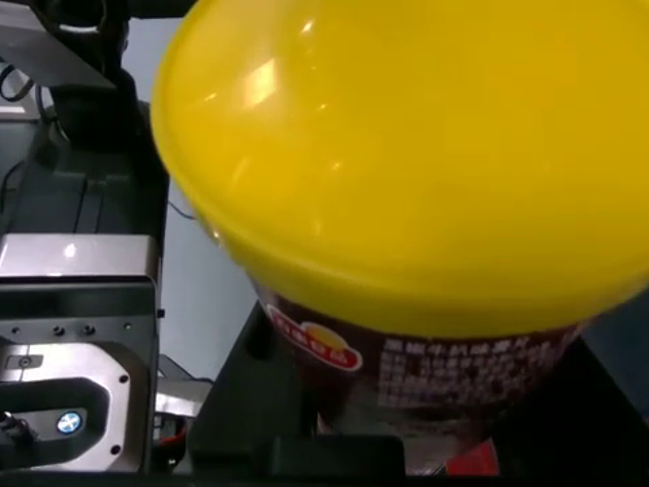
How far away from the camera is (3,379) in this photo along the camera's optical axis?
40.0 centimetres

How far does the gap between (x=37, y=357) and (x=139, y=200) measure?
0.616 feet

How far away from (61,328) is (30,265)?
68 millimetres

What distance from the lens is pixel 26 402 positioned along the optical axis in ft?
1.34

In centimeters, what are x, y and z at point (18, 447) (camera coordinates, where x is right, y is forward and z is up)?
(-25.7, 39.0, -17.2)

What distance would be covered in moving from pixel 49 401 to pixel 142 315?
0.345 feet

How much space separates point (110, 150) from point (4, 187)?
1061mm

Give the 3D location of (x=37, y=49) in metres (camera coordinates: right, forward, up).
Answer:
(-0.263, 0.423, 0.178)

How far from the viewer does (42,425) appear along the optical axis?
1.337 feet

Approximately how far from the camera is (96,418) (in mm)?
411

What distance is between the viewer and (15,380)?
40.2 cm

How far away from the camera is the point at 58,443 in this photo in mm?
400

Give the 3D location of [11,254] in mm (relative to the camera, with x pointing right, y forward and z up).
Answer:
(-303, 450, -11)

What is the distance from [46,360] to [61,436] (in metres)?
0.07

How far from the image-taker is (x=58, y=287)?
44.9 centimetres

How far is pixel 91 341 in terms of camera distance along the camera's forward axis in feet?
1.45

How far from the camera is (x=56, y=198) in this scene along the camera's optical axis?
0.50 m
